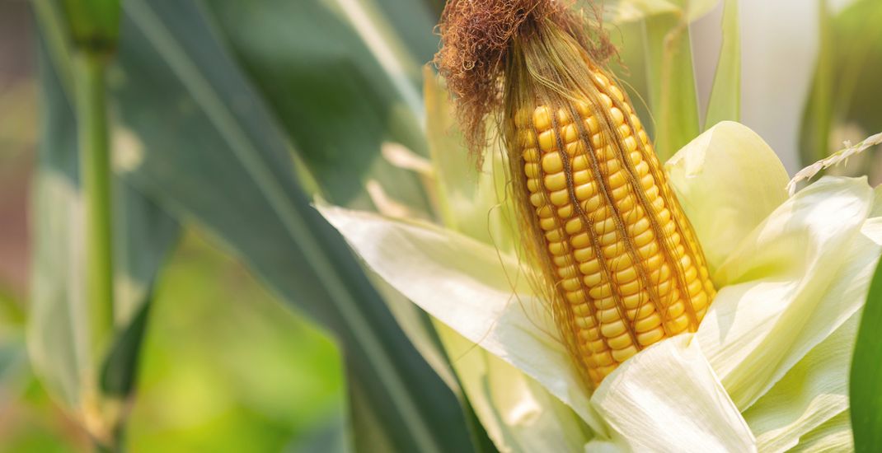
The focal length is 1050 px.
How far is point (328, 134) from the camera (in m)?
0.693
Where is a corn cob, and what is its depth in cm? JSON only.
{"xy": [610, 229], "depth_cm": 48.4}
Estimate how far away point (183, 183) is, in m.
0.760
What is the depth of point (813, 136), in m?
0.508
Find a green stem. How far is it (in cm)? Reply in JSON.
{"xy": [96, 196], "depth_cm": 70.7}
